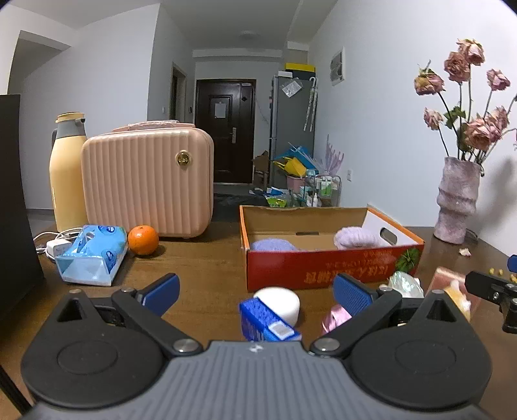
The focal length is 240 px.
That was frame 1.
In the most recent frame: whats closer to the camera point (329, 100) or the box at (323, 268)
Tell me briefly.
The box at (323, 268) is nearer.

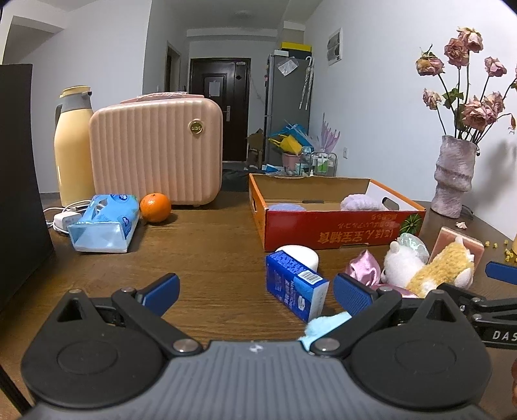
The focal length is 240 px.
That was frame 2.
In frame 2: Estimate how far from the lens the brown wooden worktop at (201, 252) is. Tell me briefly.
About 366 millimeters.

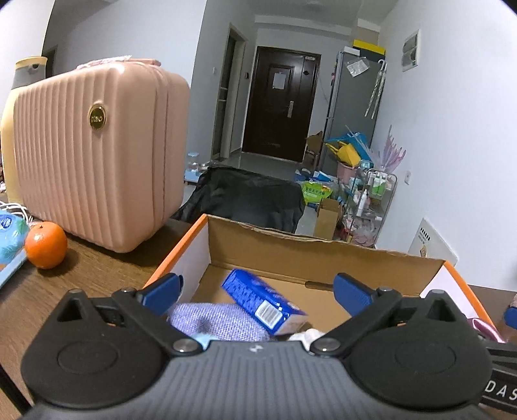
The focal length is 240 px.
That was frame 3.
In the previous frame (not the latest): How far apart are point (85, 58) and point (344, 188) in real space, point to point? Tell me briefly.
Estimated: 3219 millimeters.

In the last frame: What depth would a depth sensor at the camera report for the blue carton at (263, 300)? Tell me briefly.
About 199 millimeters.

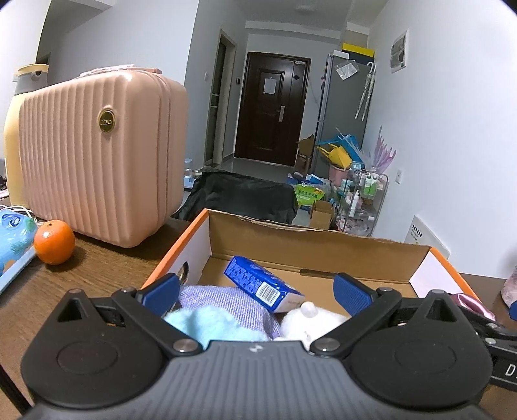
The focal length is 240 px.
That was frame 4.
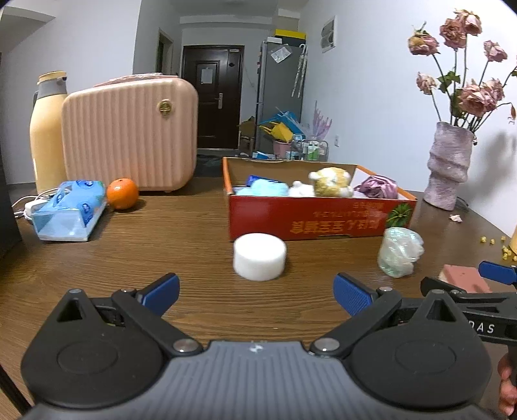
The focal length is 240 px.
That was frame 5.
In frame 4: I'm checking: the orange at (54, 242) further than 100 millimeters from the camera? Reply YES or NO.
YES

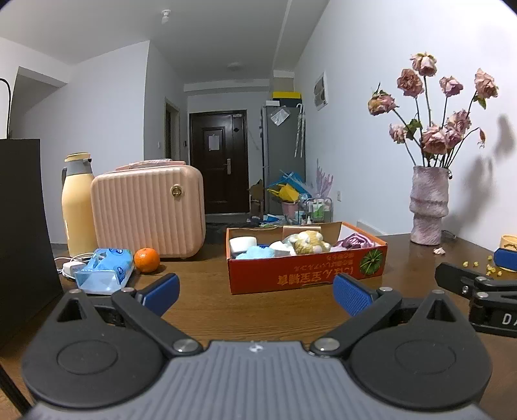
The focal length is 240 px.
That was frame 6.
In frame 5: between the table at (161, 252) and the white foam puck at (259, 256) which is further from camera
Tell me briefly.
I'd go with the table.

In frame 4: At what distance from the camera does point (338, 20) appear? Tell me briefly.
2676 millimeters, roughly.

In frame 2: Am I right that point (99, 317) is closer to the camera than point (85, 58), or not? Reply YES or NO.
YES

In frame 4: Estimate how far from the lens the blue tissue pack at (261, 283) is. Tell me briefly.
224 millimeters.

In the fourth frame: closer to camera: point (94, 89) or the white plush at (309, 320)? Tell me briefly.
Going with the white plush at (309, 320).

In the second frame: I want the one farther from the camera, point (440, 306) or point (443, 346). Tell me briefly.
Point (440, 306) is further.

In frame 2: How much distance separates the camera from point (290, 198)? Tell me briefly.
I'd estimate 589 millimeters.

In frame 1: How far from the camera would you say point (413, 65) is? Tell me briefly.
Approximately 880 millimeters.

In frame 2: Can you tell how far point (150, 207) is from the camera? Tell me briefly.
It's 427 millimeters away.

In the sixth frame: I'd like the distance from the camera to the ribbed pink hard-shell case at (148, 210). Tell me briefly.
I'd say 556 millimeters.

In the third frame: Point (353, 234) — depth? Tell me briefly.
Approximately 1857 millimeters.

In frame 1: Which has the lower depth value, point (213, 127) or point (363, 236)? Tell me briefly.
point (363, 236)

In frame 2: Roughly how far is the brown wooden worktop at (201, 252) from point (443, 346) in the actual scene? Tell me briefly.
I get 350 millimeters.

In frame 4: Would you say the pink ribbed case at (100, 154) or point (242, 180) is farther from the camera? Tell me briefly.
Point (242, 180) is farther.

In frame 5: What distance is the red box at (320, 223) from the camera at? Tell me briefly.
The red box at (320, 223) sits about 345 millimeters away.

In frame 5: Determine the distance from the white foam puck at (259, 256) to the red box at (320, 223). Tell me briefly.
Close to 126 millimeters.

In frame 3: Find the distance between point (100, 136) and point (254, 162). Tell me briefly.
About 3945 millimeters apart.

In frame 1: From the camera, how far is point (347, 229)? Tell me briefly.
Around 445 millimeters.

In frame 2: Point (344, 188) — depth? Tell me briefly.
I'd estimate 595 millimeters.

